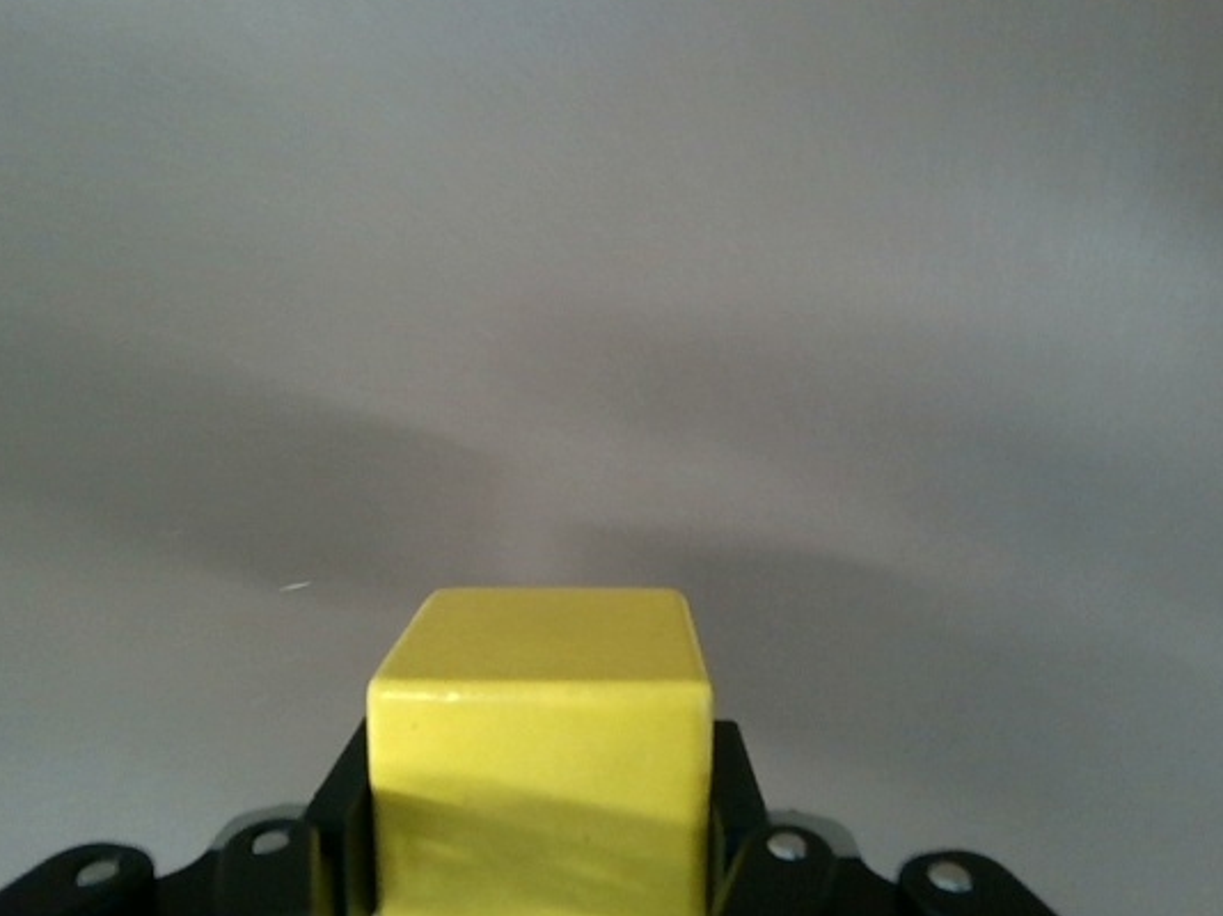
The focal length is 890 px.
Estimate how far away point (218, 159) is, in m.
0.23
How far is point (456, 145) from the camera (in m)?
0.23
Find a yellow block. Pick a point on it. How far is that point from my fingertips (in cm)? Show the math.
Where the fingertips would meet: pixel (556, 768), depth ≈ 16.4 cm
Yellow block: pixel (534, 715), depth ≈ 12.6 cm
Forward = object depth - fingertip depth = 12.6 - 16.4 = -3.8 cm
Right of the fingertips ≈ -0.1 cm
Down from the fingertips ≈ -2.1 cm
Distance = sqrt(forward^2 + right^2 + down^2) = sqrt((-3.8)^2 + (-0.1)^2 + (-2.1)^2) = 4.3 cm
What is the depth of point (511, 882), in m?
0.13
